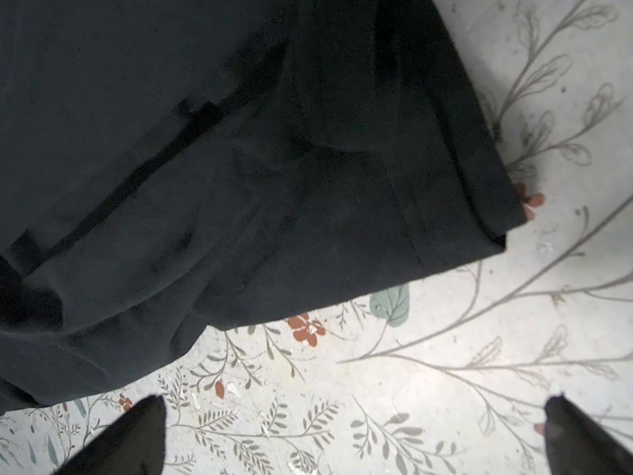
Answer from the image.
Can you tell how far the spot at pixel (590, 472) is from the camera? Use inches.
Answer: ~2.9 in
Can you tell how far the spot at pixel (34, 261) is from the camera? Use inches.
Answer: ~10.3 in
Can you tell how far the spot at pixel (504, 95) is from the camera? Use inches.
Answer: ~4.3 in
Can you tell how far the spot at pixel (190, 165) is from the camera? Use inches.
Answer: ~6.0 in
